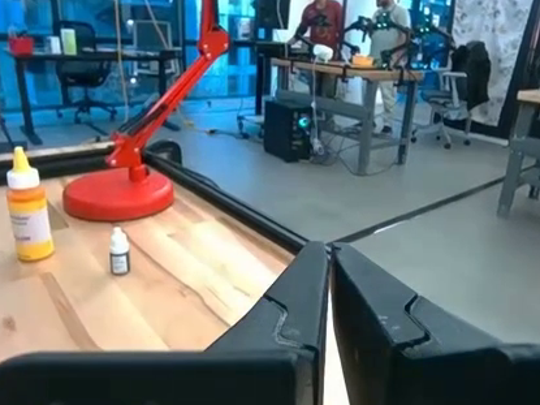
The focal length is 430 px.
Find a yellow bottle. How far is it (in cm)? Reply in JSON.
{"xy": [25, 194], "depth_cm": 42.6}
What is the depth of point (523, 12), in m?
3.44
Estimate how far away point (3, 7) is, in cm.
338.4
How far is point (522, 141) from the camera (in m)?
2.40
